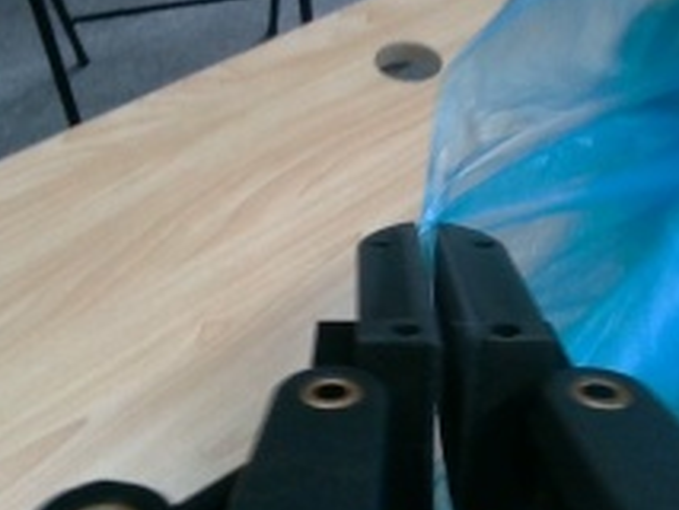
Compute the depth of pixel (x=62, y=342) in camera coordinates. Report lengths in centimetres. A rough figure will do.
36 cm
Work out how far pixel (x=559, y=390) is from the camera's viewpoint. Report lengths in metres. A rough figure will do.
0.07 m
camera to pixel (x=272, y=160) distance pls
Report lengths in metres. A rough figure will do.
0.44 m
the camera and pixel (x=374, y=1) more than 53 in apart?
no
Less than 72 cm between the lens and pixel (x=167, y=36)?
no
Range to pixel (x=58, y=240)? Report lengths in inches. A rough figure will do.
16 in
